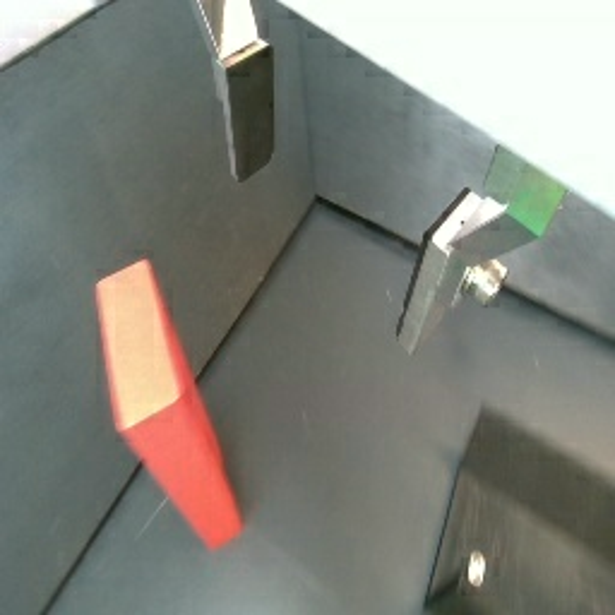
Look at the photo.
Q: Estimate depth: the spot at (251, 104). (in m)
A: 0.146 metres or so.
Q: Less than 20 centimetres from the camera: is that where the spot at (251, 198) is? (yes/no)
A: No.
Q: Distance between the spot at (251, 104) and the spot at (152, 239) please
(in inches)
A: Roughly 7.1 inches in a straight line.
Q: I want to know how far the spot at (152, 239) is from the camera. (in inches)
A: The depth is 11.7 inches.
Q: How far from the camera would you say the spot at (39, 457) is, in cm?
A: Maybe 24.2 centimetres.
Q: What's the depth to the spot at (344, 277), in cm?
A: 36.9 centimetres or so.
